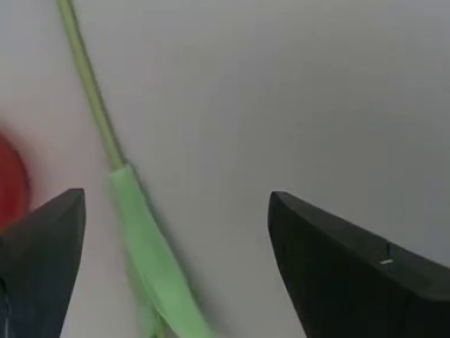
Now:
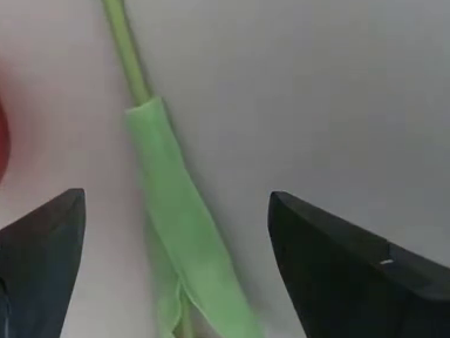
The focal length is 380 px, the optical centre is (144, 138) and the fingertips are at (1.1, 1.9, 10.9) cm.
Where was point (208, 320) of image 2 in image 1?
[175, 333]
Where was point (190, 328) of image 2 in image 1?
out of view
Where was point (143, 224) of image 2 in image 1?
[124, 260]
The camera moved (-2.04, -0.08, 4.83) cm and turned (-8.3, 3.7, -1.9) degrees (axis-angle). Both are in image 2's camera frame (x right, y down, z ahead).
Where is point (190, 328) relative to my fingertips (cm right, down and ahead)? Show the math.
Match in image 1: out of view, so can't triangulate
Depth by eye ~ 14.6 cm
Right of the camera = (x - centre x) * depth / focal length = (190 - 144) * 14.6 / 380 = 1.8 cm
Down from the camera = (y - centre y) * depth / focal length = (328 - 138) * 14.6 / 380 = 7.3 cm
From the fingertips = (right, down, depth) - fingertips = (1.8, 7.3, 14.6) - (1.1, 1.9, 10.9) = (0.7, 5.4, 3.7) cm
Between the fingers? no
